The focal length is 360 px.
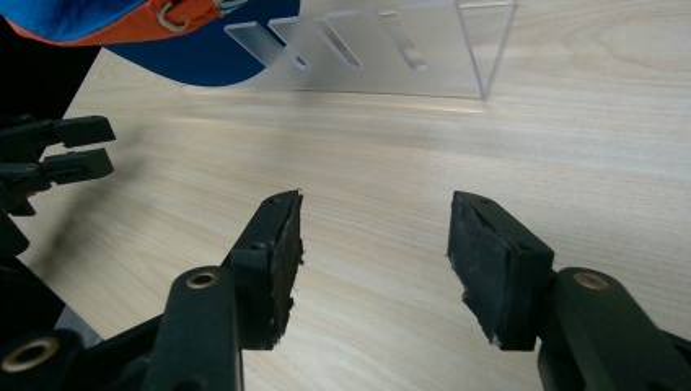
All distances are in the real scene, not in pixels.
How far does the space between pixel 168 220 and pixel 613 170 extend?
29.1 cm

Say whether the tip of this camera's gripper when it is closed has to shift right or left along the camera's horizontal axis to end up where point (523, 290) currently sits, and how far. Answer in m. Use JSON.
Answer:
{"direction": "right", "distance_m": 0.027}

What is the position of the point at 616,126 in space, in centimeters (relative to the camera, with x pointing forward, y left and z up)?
(15.4, -11.9, 3.0)

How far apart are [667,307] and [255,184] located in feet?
0.73

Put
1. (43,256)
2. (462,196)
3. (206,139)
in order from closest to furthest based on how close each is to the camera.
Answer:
(462,196)
(206,139)
(43,256)

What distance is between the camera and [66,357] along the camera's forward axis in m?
0.05

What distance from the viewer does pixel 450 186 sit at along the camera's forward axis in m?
0.18

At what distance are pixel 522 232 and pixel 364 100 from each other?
6.71 inches

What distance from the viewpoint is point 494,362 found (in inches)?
5.72

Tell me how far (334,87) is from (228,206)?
113 millimetres

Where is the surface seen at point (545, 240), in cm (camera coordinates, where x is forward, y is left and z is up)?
(15.2, -8.6, -2.0)

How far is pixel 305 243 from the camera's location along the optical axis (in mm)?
212

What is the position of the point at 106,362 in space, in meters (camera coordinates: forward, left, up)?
(0.059, 0.040, -0.028)

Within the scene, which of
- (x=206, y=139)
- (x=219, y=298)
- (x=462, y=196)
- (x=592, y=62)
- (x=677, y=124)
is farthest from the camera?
(x=206, y=139)

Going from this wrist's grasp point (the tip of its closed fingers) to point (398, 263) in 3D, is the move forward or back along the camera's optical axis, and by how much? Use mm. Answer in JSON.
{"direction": "forward", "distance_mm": 68}

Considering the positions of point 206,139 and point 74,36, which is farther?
point 206,139

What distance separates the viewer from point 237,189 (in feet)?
0.85

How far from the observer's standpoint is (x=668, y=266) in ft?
0.43

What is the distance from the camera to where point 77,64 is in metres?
1.03

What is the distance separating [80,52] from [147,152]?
994 millimetres

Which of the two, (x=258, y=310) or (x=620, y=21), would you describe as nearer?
(x=258, y=310)

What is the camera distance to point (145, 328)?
6.5 centimetres

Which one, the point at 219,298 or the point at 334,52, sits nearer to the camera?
the point at 219,298

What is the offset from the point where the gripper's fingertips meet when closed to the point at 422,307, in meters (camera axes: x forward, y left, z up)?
(0.055, -0.028, -0.046)

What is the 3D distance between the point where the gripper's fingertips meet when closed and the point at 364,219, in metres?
0.09

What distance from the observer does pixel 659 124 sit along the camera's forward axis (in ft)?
0.48

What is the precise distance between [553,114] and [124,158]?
0.37 metres
